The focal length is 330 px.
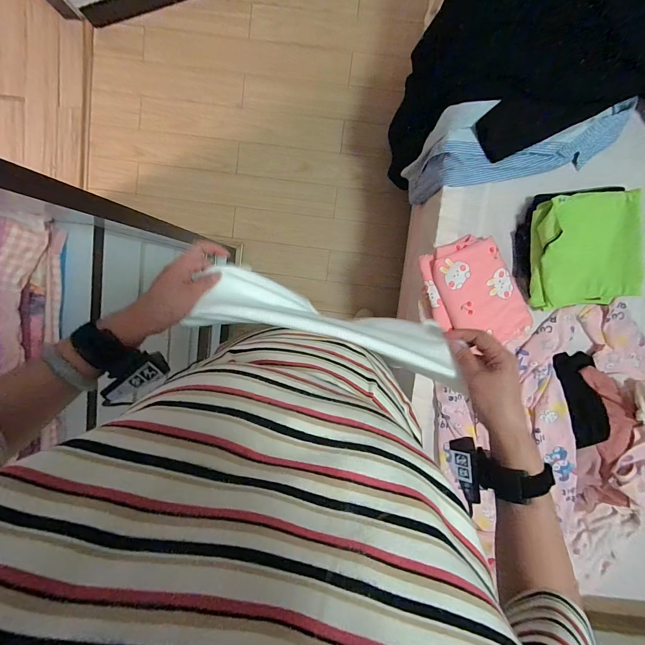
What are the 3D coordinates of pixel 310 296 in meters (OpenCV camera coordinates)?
(-0.051, -0.107, 1.379)

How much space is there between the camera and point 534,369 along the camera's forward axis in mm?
787

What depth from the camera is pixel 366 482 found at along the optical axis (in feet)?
0.681

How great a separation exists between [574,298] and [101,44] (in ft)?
5.652

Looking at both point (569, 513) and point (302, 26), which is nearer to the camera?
point (569, 513)

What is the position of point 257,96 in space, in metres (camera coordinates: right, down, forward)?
(-0.246, -0.854, 1.262)

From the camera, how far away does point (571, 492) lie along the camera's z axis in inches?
31.05

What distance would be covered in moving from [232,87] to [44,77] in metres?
0.687

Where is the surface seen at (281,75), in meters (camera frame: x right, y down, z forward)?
(-0.154, -0.937, 1.266)

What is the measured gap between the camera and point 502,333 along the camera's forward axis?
0.762 metres

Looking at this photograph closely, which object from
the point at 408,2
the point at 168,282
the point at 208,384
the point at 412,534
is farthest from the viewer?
the point at 408,2

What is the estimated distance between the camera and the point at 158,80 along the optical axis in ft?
4.079

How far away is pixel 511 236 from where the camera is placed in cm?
77.5

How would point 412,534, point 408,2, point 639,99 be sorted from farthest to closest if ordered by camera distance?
point 408,2, point 639,99, point 412,534

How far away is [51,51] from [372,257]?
1.379 meters

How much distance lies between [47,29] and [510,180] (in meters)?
1.622

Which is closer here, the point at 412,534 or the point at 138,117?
the point at 412,534

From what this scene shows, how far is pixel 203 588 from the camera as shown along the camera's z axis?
0.147 metres

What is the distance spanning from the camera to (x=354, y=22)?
1209 mm

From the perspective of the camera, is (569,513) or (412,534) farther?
(569,513)

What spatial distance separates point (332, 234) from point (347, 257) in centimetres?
11.2

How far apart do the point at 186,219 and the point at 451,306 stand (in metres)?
1.097

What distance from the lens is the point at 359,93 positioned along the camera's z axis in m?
1.253
